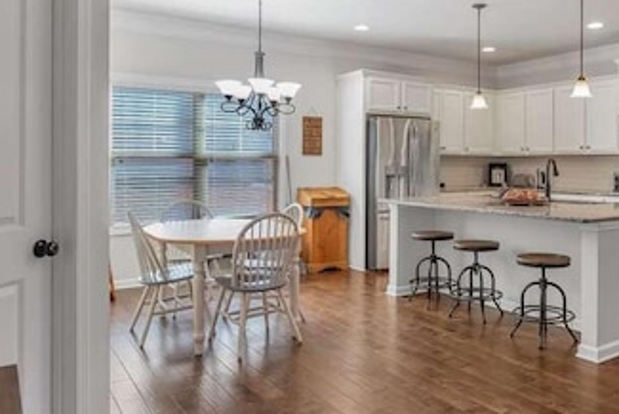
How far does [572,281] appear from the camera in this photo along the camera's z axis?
4286 millimetres

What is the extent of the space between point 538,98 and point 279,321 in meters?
4.60

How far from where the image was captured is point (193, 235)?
425 cm

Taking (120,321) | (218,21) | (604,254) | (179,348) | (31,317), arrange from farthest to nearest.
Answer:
(218,21)
(120,321)
(179,348)
(604,254)
(31,317)

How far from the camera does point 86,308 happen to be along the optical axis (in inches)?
96.5

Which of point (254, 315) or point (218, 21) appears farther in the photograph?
point (218, 21)

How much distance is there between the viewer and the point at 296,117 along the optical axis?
22.9 ft

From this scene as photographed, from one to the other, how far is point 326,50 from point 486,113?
2.39m

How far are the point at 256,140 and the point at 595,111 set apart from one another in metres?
3.93

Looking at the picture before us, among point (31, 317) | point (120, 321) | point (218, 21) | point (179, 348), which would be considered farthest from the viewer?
point (218, 21)

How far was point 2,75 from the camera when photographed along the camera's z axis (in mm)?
2180

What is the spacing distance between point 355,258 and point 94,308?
15.5ft

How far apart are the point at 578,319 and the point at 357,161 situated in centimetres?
331

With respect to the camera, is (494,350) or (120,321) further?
(120,321)

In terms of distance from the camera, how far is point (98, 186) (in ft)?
8.20

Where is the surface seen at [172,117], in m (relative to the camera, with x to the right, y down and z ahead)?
(-1.34, -0.91, 6.38)

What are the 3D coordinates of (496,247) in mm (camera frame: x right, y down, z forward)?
(1456, 313, 4528)

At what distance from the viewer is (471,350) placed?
12.7ft

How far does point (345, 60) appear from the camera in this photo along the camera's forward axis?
7.28 metres

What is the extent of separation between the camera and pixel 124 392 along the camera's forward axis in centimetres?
349

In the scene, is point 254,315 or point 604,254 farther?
point 254,315

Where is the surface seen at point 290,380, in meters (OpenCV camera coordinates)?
(-0.09, 0.98, 3.53)

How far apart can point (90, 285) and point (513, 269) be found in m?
3.37
